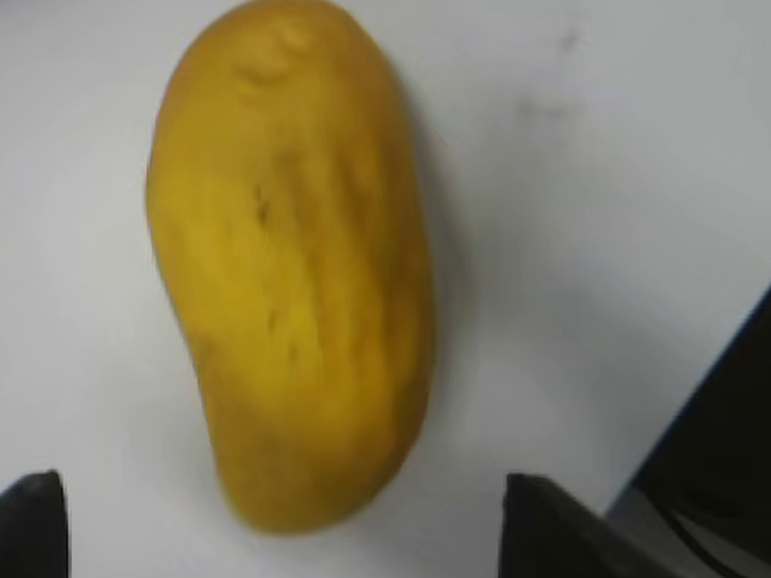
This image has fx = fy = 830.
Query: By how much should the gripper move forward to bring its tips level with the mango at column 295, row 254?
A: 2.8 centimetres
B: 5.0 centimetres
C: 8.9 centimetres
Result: B
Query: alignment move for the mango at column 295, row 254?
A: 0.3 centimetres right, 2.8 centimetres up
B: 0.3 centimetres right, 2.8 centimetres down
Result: A
